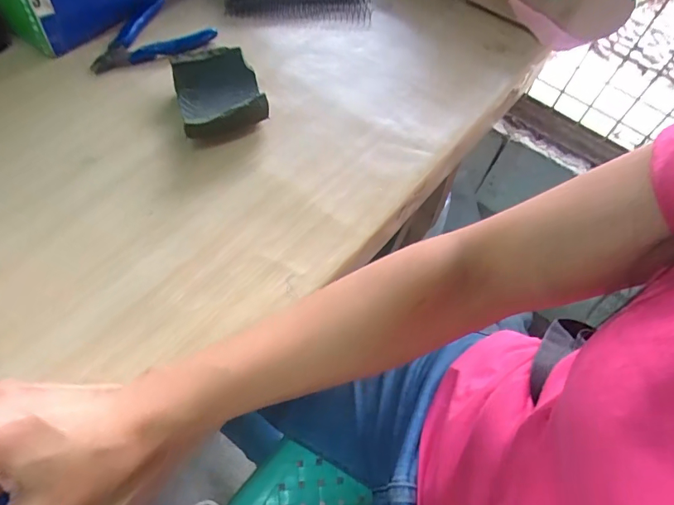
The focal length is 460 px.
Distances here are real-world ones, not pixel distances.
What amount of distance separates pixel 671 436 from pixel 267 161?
34.4cm

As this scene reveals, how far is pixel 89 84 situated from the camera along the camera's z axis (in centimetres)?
44.6

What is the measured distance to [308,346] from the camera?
0.922 ft

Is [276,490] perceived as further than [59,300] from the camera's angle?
Yes

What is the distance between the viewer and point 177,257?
36.0 centimetres

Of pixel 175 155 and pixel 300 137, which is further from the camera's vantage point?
pixel 300 137

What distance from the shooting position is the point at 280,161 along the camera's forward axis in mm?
421

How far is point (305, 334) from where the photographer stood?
0.929 ft

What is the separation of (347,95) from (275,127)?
9.1 cm

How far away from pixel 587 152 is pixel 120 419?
1.044 meters

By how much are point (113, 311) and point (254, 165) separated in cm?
17.0

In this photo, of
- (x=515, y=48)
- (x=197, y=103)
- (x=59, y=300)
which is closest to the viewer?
(x=59, y=300)

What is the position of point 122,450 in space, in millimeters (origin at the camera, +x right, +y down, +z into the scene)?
(-109, 101, 236)

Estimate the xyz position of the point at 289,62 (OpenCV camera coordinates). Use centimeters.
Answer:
(-5.0, -20.1, 48.9)

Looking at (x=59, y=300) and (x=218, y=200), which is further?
(x=218, y=200)

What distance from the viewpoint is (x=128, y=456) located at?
23.8 centimetres

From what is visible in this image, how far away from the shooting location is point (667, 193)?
0.208 metres

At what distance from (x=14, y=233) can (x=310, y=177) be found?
0.245m

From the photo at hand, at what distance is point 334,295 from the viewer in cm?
30.4

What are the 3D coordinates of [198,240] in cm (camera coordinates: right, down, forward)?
(-11.1, -1.0, 37.0)

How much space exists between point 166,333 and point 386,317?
156 mm

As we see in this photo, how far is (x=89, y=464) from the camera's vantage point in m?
0.226

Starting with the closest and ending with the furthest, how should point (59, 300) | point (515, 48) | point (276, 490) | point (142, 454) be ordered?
1. point (142, 454)
2. point (59, 300)
3. point (276, 490)
4. point (515, 48)
